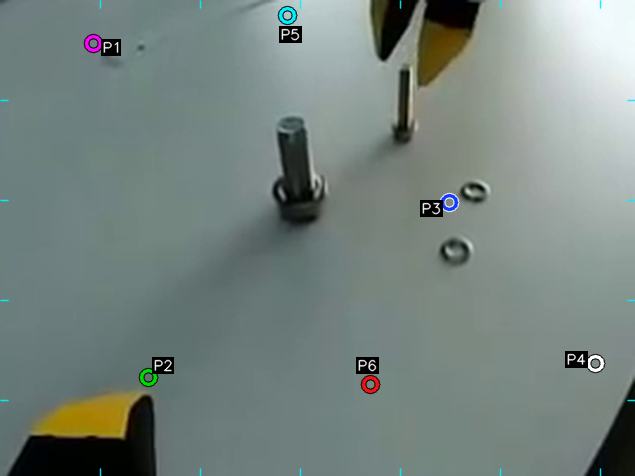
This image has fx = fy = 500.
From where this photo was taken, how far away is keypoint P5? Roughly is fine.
Its depth is about 0.58 m.
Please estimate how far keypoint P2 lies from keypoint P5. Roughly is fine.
About 0.47 m apart.
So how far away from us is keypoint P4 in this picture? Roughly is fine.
0.23 m, roughly.
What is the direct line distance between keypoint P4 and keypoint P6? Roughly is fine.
About 0.12 m, straight-line.
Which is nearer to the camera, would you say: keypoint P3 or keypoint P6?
The closer one is keypoint P6.
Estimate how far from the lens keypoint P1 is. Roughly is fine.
0.58 m or so.
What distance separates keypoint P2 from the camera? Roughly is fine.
It's 0.26 m away.
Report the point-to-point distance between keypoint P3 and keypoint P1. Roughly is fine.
Just about 0.51 m.
